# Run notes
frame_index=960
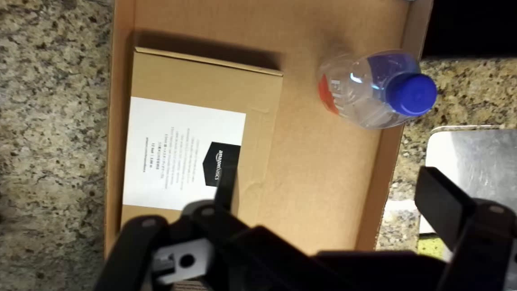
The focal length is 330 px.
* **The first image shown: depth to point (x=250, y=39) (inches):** 15.1
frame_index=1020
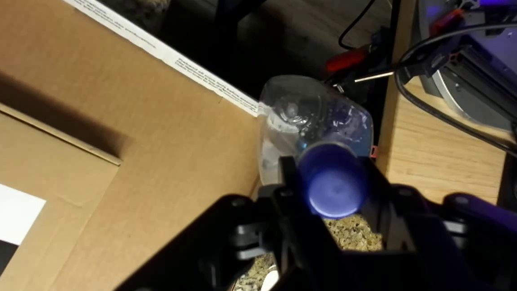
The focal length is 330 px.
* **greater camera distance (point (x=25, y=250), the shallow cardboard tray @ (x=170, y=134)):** shallow cardboard tray @ (x=170, y=134)
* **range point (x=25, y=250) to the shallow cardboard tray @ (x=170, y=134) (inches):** 5.9
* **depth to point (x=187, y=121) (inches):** 13.3
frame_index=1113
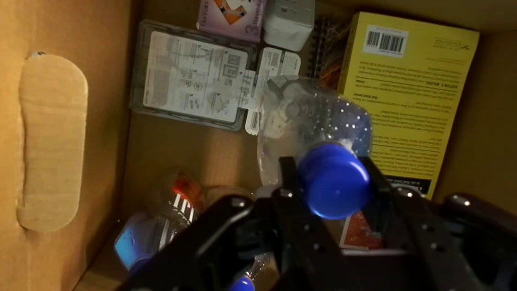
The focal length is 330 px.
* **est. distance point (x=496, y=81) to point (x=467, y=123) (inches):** 2.1
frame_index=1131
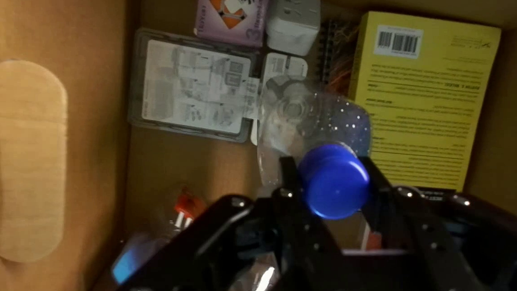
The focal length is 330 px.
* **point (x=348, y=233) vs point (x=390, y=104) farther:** point (x=348, y=233)
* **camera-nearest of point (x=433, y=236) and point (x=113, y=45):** point (x=433, y=236)
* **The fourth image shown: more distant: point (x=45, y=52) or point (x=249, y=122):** point (x=249, y=122)
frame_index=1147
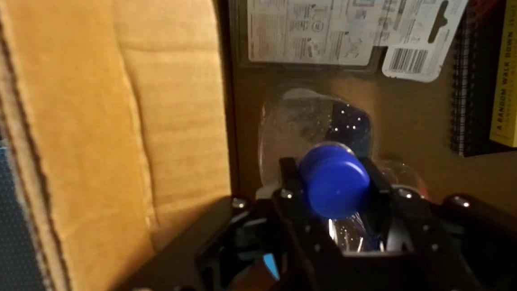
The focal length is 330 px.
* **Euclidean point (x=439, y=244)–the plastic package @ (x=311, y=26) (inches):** 8.4
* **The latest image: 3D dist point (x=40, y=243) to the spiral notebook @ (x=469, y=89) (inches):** 12.9
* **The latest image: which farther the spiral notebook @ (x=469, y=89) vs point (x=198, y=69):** spiral notebook @ (x=469, y=89)
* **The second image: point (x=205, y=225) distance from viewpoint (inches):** 4.2
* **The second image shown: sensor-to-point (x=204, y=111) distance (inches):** 13.6
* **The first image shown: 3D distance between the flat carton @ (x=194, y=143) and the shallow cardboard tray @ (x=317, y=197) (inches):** 6.9
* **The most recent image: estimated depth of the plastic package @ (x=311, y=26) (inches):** 10.5
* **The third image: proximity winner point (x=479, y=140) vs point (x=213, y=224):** point (x=213, y=224)
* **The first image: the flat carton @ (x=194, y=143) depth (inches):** 15.0
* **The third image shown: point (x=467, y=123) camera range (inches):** 14.7
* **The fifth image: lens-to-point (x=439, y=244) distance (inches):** 3.6
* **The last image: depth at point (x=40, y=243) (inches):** 2.6
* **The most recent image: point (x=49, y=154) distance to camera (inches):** 2.6
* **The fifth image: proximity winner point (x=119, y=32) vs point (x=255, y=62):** point (x=119, y=32)
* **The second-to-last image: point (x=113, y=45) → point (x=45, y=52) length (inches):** 4.2
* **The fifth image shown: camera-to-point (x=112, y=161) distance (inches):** 3.5
